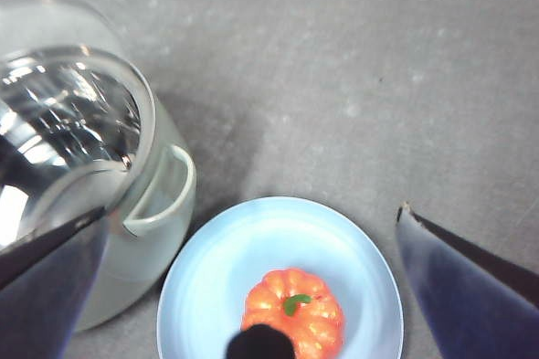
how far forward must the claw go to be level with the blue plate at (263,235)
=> ~21 centimetres.
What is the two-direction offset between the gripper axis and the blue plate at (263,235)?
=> Right by 1 centimetre, down by 15 centimetres.
